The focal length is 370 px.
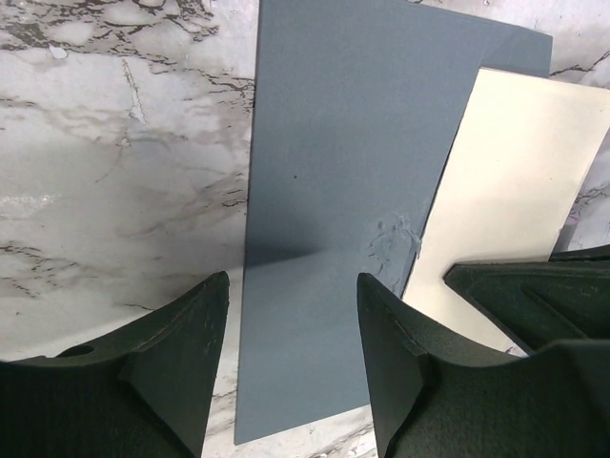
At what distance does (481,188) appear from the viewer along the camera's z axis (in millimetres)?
186

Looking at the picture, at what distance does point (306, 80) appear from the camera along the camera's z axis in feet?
0.420

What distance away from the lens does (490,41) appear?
0.496ft

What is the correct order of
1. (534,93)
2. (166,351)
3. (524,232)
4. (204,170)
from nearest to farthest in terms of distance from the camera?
1. (166,351)
2. (204,170)
3. (534,93)
4. (524,232)

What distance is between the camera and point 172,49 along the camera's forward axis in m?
0.108

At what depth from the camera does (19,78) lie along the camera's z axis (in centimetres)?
9.7

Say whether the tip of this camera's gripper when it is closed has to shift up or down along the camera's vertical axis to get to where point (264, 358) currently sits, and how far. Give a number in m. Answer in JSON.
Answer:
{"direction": "down", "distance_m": 0.042}

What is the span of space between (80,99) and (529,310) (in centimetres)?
20.6

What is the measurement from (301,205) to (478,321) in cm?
16.7

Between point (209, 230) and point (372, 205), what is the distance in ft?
0.234

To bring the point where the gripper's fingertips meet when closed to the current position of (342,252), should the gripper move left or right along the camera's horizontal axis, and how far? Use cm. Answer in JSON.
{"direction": "right", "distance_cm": 2.2}

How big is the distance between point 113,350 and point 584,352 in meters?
0.076

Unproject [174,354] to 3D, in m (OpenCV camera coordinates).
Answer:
(-0.032, 0.029, 0.090)

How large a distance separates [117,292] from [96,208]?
1.34 inches

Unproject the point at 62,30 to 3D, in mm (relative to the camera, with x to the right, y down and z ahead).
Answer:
(-64, -53, 96)

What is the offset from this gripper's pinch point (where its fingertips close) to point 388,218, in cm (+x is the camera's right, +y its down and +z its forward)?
(4.4, -2.6, 2.5)

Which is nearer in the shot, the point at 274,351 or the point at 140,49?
the point at 140,49

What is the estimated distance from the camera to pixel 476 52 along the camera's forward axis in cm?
15.1

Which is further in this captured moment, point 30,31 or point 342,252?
point 342,252

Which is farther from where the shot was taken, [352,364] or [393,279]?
[352,364]

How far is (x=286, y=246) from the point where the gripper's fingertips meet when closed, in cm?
1.6

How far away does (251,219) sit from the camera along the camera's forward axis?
0.145m

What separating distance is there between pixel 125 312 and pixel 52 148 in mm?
65

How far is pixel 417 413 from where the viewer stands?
6.7cm

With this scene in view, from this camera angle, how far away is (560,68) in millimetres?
174

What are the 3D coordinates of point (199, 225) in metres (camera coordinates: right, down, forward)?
(-0.040, -0.003, 0.137)

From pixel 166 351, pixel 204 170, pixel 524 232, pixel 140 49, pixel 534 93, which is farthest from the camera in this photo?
pixel 524 232
